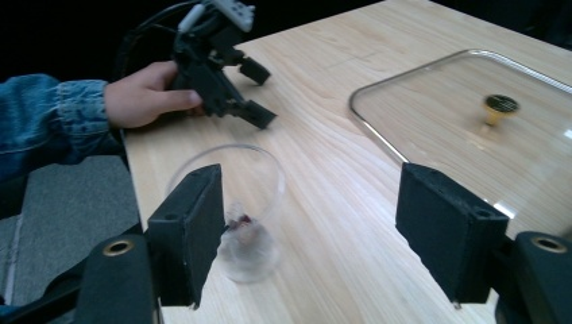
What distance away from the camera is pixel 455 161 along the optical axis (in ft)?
0.968

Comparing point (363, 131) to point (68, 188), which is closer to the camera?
point (363, 131)

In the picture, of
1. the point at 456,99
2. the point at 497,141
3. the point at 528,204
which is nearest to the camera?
the point at 528,204

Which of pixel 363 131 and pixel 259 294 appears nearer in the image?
pixel 259 294

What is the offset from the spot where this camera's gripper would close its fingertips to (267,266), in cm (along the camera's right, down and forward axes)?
(-2.3, 7.7, 12.2)

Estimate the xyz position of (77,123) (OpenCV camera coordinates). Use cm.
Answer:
(-21.9, -4.0, 30.6)

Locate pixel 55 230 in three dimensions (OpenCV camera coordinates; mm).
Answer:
(-835, 249, 1058)

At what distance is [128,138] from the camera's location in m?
0.356

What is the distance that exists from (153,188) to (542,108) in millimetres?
447

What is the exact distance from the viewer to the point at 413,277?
22.1 centimetres

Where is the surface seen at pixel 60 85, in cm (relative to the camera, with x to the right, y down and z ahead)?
(-23.8, -8.0, 30.7)

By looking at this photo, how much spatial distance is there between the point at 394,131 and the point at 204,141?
220 millimetres

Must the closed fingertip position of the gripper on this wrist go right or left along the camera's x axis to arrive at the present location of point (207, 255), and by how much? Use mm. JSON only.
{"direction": "left", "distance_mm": 30}

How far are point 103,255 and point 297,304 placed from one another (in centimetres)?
18.1

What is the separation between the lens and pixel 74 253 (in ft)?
3.244

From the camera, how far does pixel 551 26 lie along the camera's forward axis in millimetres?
1340

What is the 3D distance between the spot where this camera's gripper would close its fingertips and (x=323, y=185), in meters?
0.177

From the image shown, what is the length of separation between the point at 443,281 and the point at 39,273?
1257 mm

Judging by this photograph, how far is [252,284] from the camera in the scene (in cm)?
22.6

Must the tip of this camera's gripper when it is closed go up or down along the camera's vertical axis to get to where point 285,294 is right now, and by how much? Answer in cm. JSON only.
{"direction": "down", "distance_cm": 9.3}

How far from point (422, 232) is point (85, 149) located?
360 mm

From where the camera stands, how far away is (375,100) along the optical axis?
371mm

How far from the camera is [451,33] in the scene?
0.481 meters

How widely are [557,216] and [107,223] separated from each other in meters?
1.213

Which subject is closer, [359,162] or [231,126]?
[359,162]

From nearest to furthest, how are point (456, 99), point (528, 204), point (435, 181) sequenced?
1. point (435, 181)
2. point (528, 204)
3. point (456, 99)

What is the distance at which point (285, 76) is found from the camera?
1.413 ft
